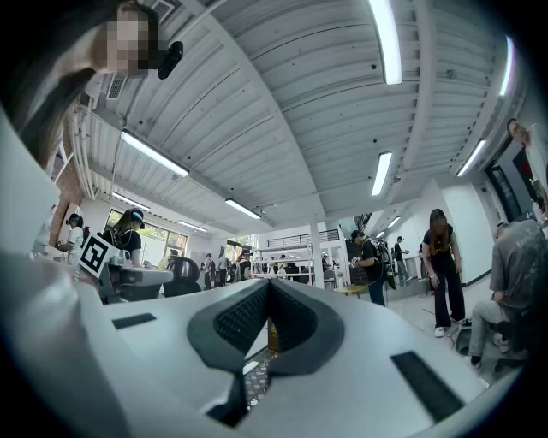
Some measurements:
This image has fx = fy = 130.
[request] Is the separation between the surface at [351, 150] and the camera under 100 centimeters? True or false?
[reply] false
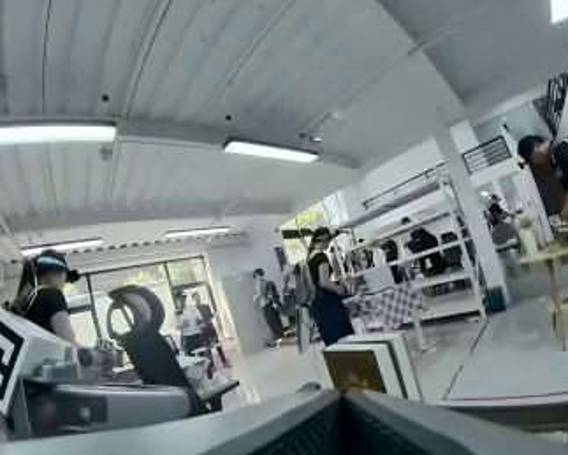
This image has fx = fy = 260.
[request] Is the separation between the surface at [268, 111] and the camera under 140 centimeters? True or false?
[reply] false
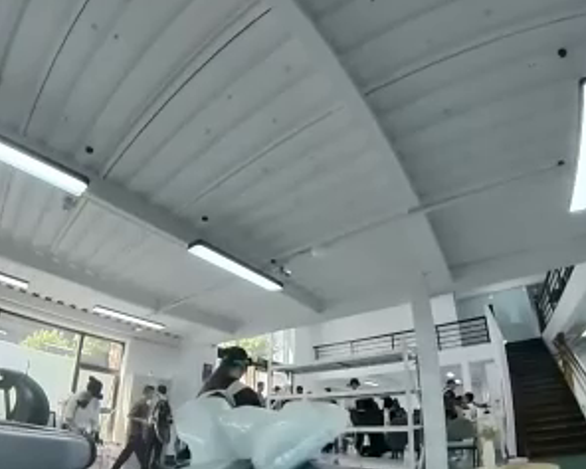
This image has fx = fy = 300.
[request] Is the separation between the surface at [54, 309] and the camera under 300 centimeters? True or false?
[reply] false
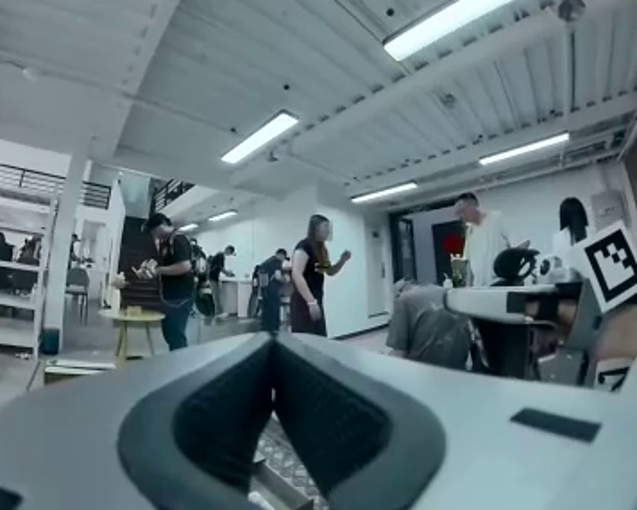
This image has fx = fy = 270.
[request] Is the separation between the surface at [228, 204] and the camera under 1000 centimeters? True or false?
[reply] true
